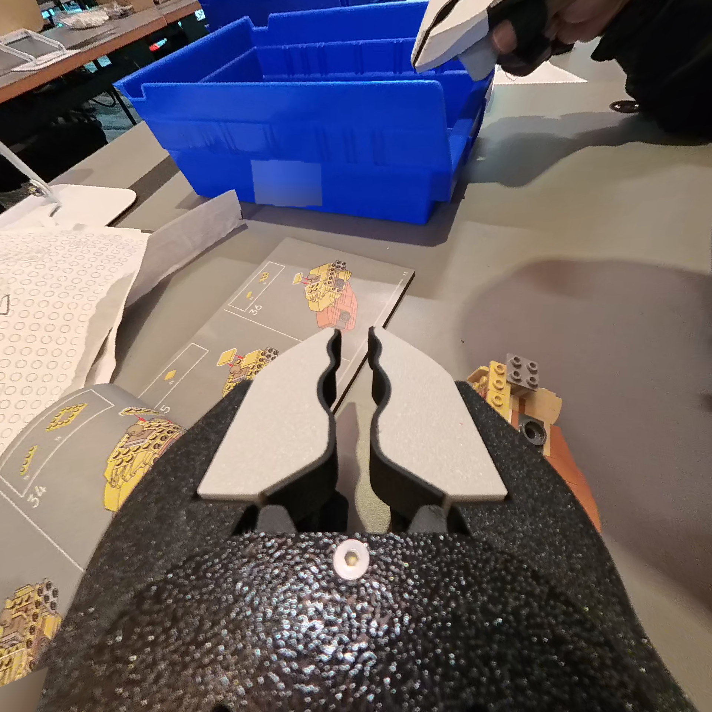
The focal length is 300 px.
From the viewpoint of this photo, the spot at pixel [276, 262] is 10.3 in away.
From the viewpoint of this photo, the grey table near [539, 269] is 8.9 in away.
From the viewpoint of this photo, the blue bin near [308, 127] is 8.9 in away.
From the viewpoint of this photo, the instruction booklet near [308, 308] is 8.9 in away.
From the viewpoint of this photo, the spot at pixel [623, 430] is 6.2 in away.
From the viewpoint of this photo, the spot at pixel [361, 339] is 8.1 in away.
